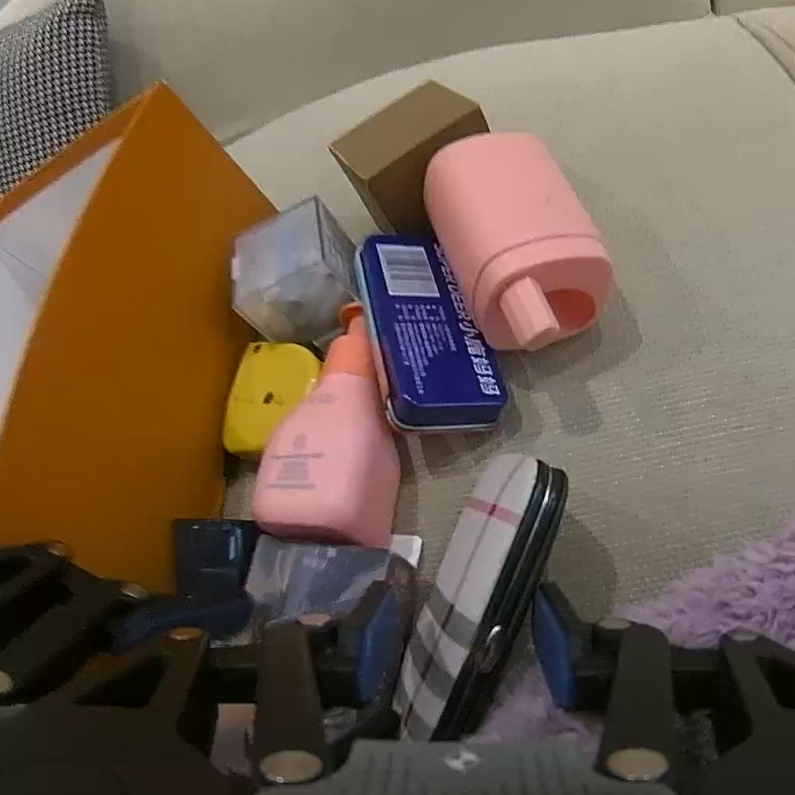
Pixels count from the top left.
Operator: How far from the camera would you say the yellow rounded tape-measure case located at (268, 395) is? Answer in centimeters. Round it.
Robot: 23 cm.
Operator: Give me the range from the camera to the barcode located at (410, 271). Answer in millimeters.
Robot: 213 mm or so.
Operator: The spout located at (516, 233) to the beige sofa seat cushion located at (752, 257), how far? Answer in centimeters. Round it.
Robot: Estimated: 11 cm.
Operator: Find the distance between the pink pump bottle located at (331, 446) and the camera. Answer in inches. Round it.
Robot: Depth: 7 in.
